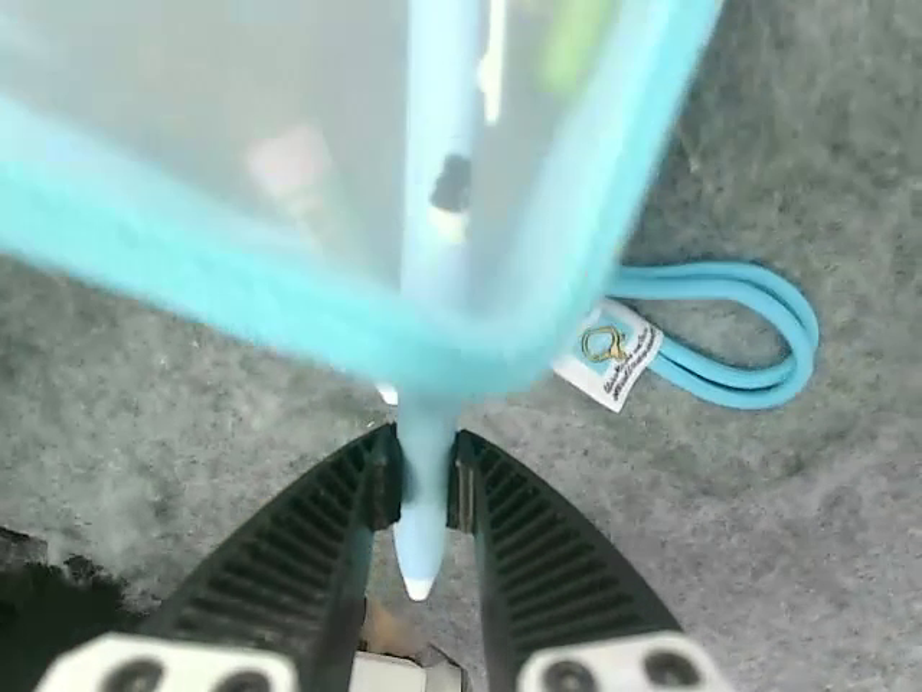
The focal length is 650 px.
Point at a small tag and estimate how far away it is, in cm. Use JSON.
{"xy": [615, 345], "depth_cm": 20.4}
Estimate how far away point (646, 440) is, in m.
0.222
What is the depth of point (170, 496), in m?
0.239
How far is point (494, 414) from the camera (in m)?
0.218
